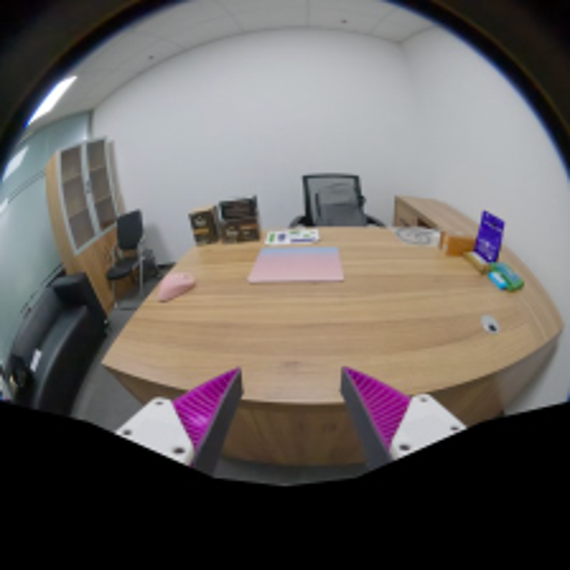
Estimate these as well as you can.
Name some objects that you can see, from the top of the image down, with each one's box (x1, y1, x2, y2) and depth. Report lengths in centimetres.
black chair: [290, 173, 384, 226]; 144.0 cm
black box: [219, 196, 257, 221]; 80.6 cm
black box: [188, 206, 219, 247]; 83.5 cm
black chair: [107, 211, 145, 308]; 195.9 cm
black box: [219, 216, 260, 244]; 83.7 cm
orange box: [440, 232, 476, 257]; 62.9 cm
pink mouse pad: [249, 247, 344, 282]; 68.2 cm
pink mouse pad: [158, 272, 196, 303]; 57.6 cm

